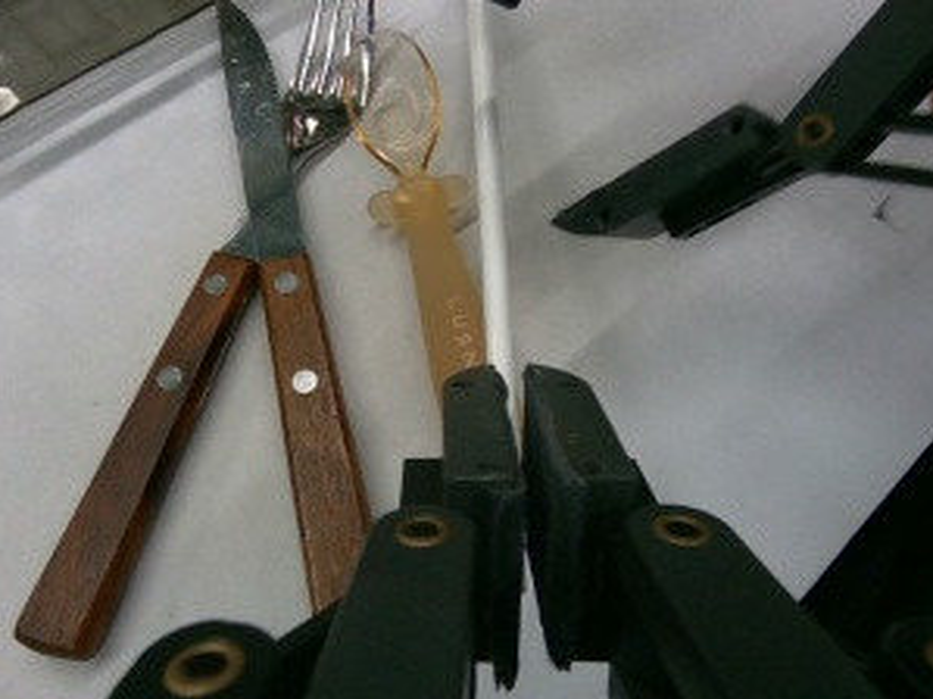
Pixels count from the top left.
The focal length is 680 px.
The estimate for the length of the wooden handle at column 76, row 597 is 4 inches.
